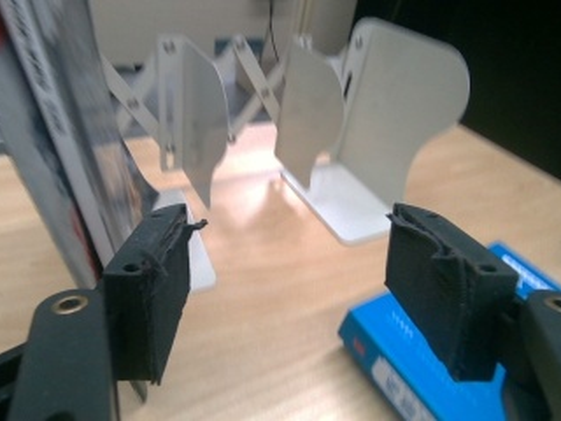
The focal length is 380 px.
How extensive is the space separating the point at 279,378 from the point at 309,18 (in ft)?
5.393

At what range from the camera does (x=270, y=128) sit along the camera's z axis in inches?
21.47

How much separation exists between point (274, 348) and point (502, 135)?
1.344 meters

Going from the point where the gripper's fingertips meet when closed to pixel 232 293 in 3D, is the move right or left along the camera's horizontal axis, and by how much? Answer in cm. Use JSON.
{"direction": "left", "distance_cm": 4.0}

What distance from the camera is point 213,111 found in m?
0.305

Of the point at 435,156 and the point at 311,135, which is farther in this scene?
the point at 435,156

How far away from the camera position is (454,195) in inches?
19.07

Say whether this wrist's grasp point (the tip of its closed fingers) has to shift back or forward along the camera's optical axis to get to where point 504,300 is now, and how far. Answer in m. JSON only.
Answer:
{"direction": "back", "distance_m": 0.043}

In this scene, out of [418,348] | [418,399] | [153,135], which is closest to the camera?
[418,399]

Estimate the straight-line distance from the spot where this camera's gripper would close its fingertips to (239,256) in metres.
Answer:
0.235

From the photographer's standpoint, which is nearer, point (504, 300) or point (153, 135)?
point (504, 300)

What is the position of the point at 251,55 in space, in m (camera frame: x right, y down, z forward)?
(-0.028, -0.148, 0.361)

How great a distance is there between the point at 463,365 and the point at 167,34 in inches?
61.44

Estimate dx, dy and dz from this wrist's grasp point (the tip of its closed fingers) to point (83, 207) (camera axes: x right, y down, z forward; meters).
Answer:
(-0.080, -0.009, 0.033)

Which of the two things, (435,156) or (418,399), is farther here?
(435,156)

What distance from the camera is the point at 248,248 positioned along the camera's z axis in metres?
0.353

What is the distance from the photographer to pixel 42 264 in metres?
0.299

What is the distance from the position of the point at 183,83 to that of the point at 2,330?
0.243 m

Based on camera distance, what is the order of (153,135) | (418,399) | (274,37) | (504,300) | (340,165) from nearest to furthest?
1. (504,300)
2. (418,399)
3. (153,135)
4. (340,165)
5. (274,37)

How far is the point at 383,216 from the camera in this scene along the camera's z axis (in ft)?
1.386

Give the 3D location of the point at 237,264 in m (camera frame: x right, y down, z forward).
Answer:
(-0.039, 0.047, 0.337)

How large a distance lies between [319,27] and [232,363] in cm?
168.6

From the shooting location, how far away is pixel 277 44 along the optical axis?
1.635m

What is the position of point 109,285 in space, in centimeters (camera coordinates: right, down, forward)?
(-3.1, 1.4, 6.7)

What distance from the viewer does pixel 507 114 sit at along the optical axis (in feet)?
4.312

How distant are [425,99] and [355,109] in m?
0.098

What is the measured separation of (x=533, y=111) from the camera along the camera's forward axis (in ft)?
4.070
